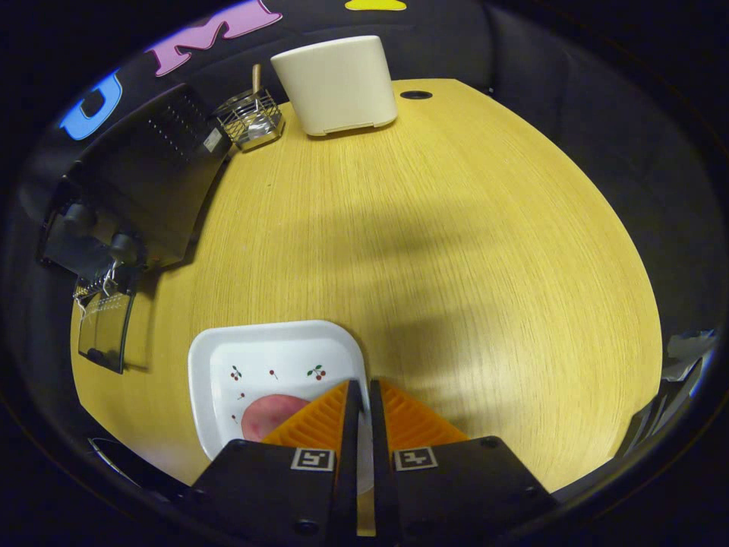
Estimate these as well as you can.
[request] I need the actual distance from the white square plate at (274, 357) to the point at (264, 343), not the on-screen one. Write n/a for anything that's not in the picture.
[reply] approx. 1.5 cm
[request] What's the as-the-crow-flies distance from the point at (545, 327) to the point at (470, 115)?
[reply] approx. 32.2 cm
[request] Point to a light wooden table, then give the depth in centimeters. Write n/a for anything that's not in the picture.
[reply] (422, 250), 17.6 cm
